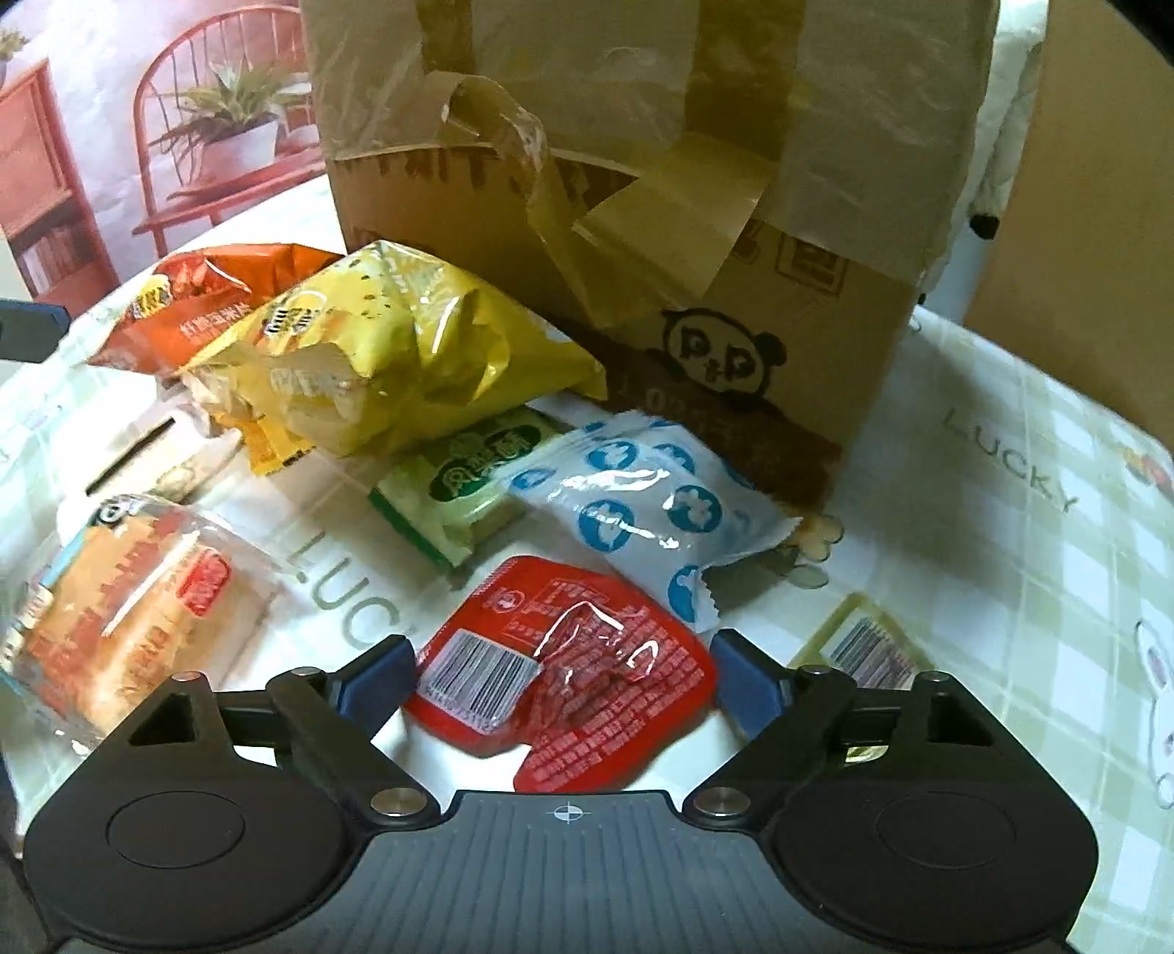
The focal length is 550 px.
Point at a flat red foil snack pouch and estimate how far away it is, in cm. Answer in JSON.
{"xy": [566, 683], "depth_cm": 14.1}
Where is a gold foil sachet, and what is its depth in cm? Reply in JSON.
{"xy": [863, 646], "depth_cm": 15.7}
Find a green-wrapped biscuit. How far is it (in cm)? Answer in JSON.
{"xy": [470, 478], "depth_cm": 19.1}
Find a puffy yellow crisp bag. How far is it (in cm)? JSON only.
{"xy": [397, 353], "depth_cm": 13.9}
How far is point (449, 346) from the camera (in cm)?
16.6
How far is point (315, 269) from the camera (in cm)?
25.9
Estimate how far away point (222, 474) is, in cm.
22.1
